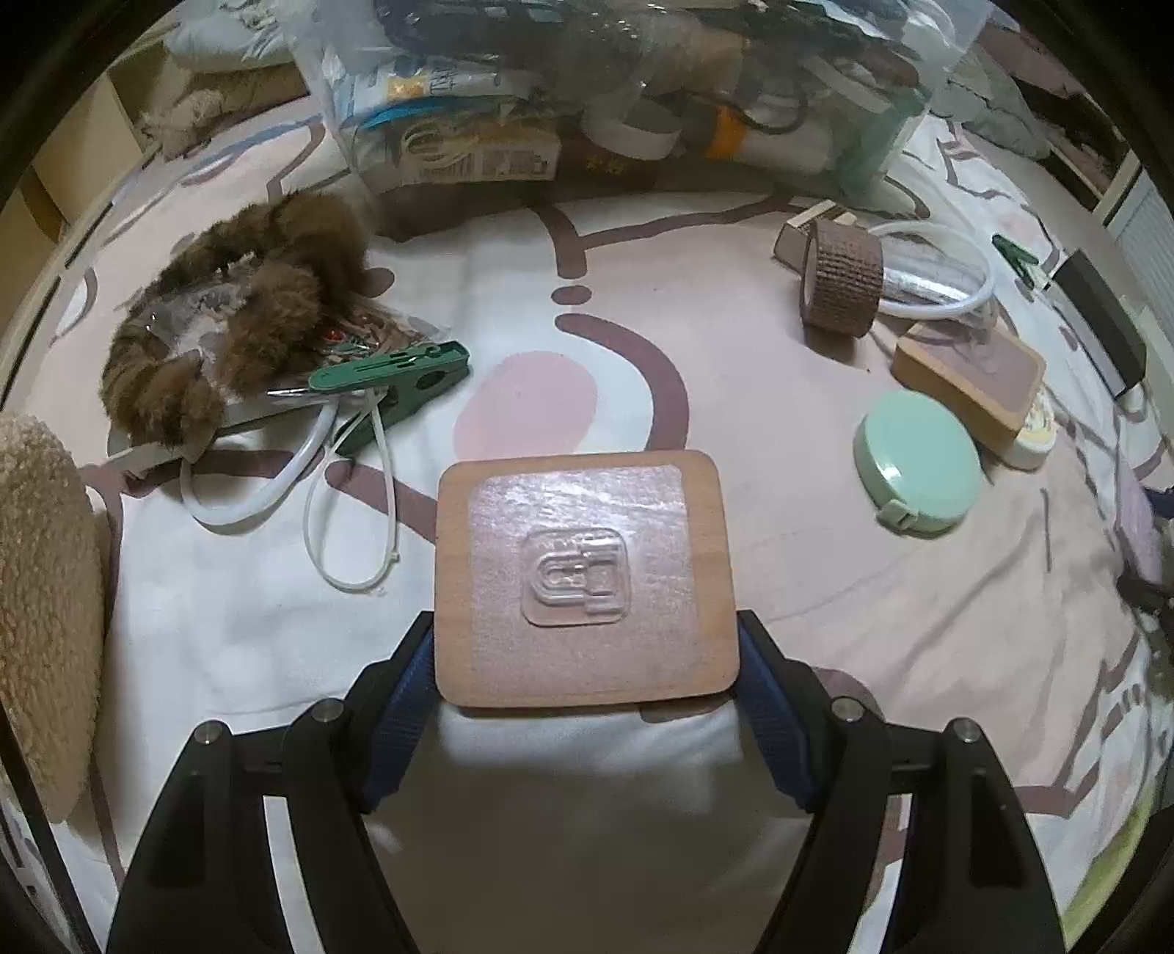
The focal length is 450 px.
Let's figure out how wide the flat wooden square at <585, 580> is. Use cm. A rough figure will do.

Maybe 7 cm.

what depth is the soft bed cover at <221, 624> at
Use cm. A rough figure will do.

Maybe 11 cm.

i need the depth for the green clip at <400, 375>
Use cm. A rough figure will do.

12 cm from the camera.

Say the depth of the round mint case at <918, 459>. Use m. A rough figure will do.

The camera is 0.11 m from the round mint case at <918, 459>.

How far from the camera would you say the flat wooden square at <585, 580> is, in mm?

About 104 mm.

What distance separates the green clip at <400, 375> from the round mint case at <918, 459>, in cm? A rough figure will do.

They're about 16 cm apart.

